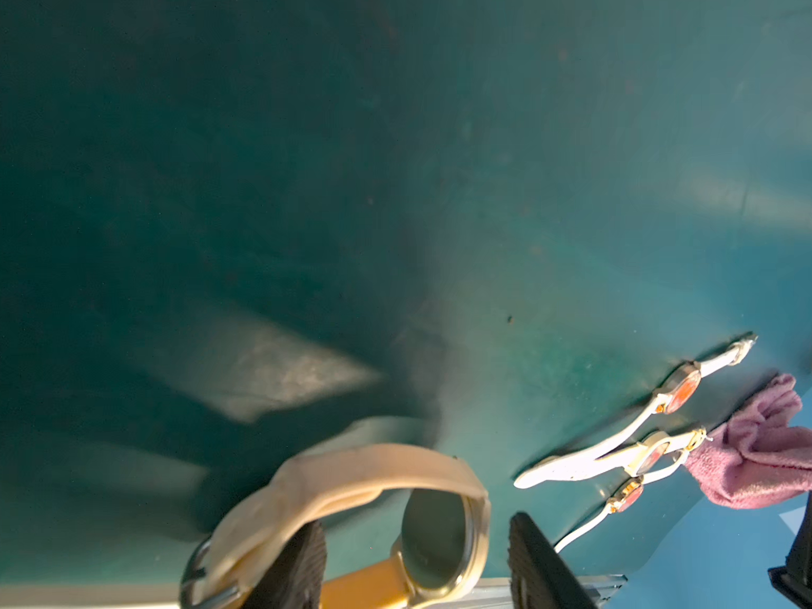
From the tips of the fingers, how far is it to the cloth near [762, 460] in centimeters? Answer in JSON.
=> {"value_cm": 36.2}
